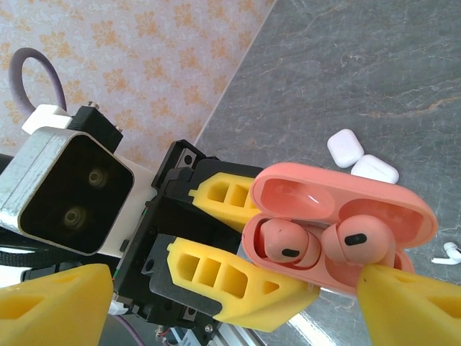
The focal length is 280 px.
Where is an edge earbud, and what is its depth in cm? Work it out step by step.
Position in the image: (362, 241)
Edge pixels: (356, 263), (361, 214)
Apparent size = √((361 - 356)² + (263 - 214)²) = 49 px
Actual size ≈ 1.6 cm
Depth = focal length · actual size / apparent size = 280 · 1.6 / 49 = 9.1 cm
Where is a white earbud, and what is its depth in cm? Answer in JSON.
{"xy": [449, 249], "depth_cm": 31.4}
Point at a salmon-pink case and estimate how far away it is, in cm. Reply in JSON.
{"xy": [314, 197], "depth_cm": 10.0}
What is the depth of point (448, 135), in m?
0.361
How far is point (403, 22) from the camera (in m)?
0.456
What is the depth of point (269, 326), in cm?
11.8
